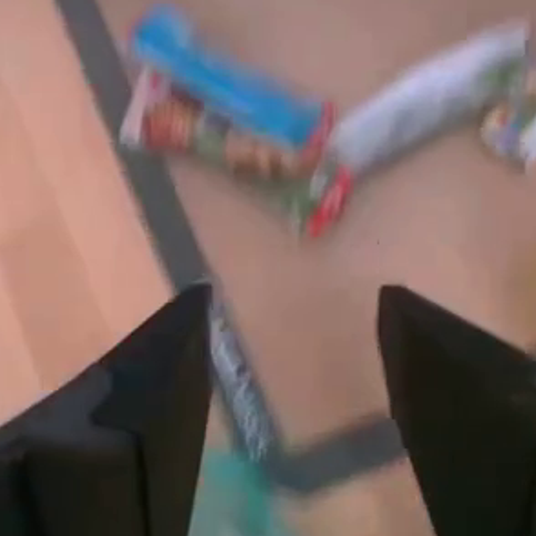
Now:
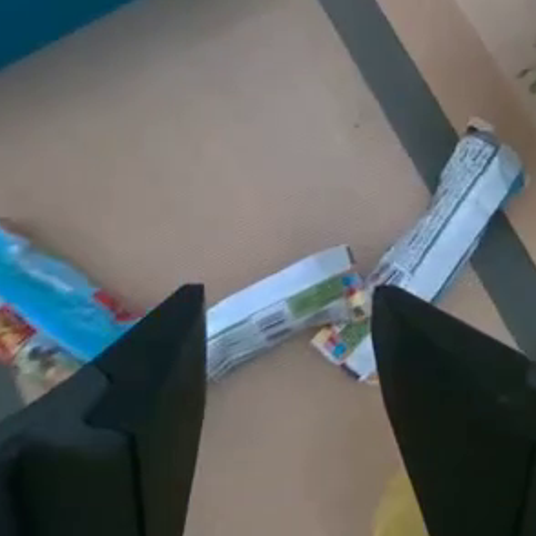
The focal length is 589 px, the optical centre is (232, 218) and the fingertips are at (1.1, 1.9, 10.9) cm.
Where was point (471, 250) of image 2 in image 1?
out of view
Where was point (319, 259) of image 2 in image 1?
[498, 38]
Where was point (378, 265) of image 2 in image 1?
out of view
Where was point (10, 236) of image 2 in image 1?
[176, 29]
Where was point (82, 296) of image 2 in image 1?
[254, 80]
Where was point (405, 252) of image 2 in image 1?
out of view
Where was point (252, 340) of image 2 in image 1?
[426, 117]
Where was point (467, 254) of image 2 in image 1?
out of view
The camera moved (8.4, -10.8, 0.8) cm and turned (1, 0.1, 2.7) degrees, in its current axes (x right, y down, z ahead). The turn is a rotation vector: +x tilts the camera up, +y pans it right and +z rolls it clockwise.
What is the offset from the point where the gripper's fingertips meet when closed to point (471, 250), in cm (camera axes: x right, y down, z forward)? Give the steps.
Match in image 1: out of view, so can't triangulate
Depth by eye ≈ 27.3 cm
Right of the camera = (x − centre x) × depth / focal length = (471 − 232) × 27.3 / 589 = 11.1 cm
Down from the camera = (y − centre y) × depth / focal length = (250 − 218) × 27.3 / 589 = 1.5 cm
Offset = (right, down, depth) − fingertips = (11.1, 1.5, 27.3) − (1.1, 1.9, 10.9) = (10.0, -0.4, 16.4) cm
Would closing now pinch that exact spot? no
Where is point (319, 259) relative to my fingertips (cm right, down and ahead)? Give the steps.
Match in image 1: (498, 38)
Lens distortion: small
With the camera's turn undone = (498, 38) rotated by (-1, -0.1, -2.7) degrees = (487, 37)
Shift in y = 37 − 259 = -222 px
Pixels from centre = 37 − 218 = -181 px
Depth = (focal length × move down − pixels from centre × move ahead) / shift = (589 × (-10.8) − (-181) × 0.8) / (-222) = (-6361.2 − (-144.8)) / (-222) = -6216.4 / (-222) = 28.0 cm
Right of the camera = (x − centre x) × depth / focal length = (319 − 232) × 28.0 / 589 = 4.1 cm
Down from the camera = (y − centre y) × depth / focal length = (259 − 218) × 28.0 / 589 = 1.9 cm
Offset = (right, down, depth) − fingertips = (4.1, 1.9, 28.0) − (1.1, 1.9, 10.9) = (3.0, 0.0, 17.1) cm
Would closing now pinch that exact spot? no
